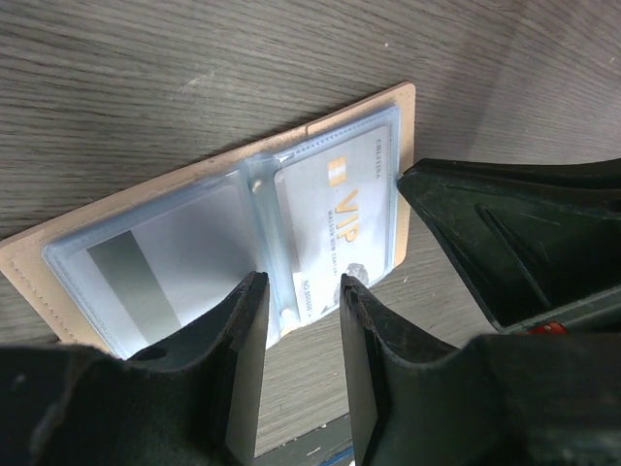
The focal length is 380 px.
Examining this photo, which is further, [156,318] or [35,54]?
[156,318]

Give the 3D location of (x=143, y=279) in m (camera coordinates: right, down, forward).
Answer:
(-0.057, 0.015, 0.128)

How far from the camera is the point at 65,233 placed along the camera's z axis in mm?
111

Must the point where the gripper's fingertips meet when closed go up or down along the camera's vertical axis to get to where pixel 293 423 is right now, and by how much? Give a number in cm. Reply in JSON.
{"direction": "down", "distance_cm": 10.8}

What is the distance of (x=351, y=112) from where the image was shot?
14.7 cm

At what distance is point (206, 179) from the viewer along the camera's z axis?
0.418ft

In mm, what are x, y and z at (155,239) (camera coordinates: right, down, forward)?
(-51, 1, 124)

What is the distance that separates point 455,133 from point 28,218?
0.186 metres

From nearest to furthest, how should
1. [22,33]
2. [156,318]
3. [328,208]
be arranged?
[22,33]
[156,318]
[328,208]

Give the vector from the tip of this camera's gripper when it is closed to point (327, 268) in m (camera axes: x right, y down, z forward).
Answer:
(0.011, -0.003, 0.028)

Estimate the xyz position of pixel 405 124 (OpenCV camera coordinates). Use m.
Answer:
(0.042, -0.049, 0.169)

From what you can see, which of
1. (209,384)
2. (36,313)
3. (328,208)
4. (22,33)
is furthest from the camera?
(328,208)

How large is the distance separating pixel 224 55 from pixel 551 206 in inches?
4.90

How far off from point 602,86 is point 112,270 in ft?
1.100

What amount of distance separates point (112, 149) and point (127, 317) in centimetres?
5.9

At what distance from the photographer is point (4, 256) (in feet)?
0.341

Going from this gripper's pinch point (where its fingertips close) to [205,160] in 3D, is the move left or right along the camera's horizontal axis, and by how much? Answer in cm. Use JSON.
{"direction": "left", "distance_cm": 3.2}

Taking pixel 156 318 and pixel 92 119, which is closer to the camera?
pixel 92 119

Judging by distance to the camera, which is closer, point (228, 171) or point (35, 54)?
point (35, 54)

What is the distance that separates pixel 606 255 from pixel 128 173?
0.168 m

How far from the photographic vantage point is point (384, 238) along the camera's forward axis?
0.639 feet

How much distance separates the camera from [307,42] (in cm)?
12.6

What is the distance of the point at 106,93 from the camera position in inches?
3.93

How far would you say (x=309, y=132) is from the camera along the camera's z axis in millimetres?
140

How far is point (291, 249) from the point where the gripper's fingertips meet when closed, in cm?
1.6

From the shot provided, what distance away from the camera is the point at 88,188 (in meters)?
0.109

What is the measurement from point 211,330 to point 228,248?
0.057 m
